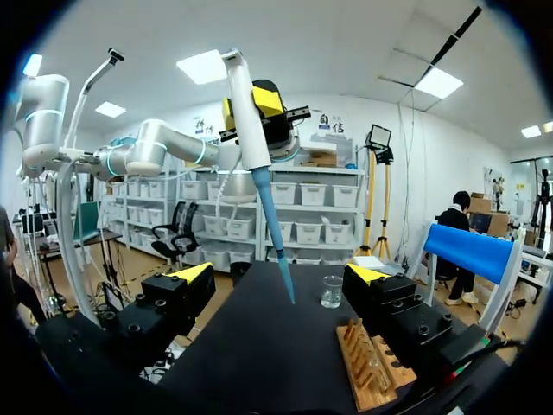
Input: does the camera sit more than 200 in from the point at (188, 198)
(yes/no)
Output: No
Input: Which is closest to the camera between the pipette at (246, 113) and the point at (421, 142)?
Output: The pipette at (246, 113)
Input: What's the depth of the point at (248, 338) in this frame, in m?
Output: 0.319 m
